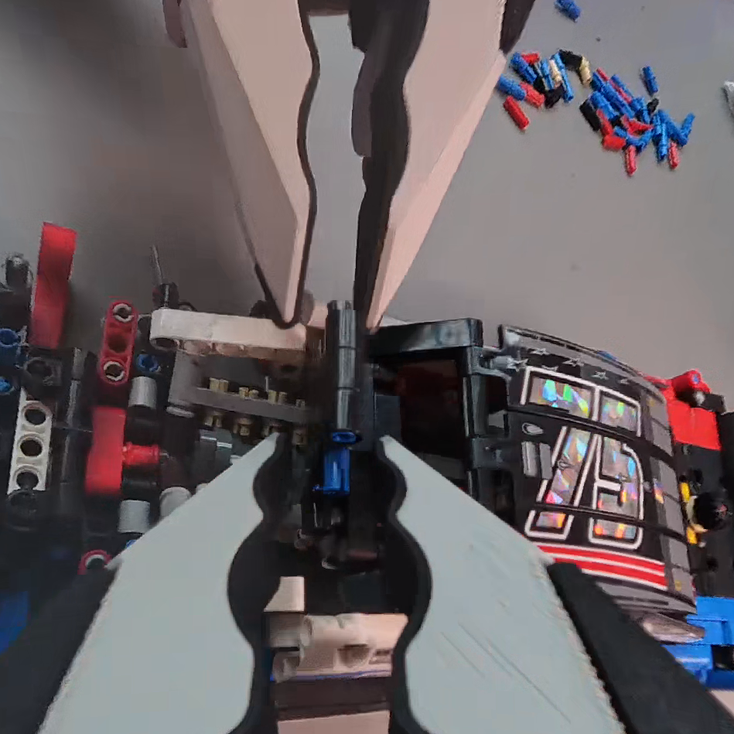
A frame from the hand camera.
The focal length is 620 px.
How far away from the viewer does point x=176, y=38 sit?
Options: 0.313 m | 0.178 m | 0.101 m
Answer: 0.178 m
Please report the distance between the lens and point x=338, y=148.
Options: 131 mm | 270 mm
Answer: 270 mm
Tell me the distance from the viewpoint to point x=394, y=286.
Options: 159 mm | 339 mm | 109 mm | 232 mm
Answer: 159 mm
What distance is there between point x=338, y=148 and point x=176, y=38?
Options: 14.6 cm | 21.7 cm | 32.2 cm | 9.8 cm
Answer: 9.8 cm
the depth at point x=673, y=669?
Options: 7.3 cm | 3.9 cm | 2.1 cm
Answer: 7.3 cm
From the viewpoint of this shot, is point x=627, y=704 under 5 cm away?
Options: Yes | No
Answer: No
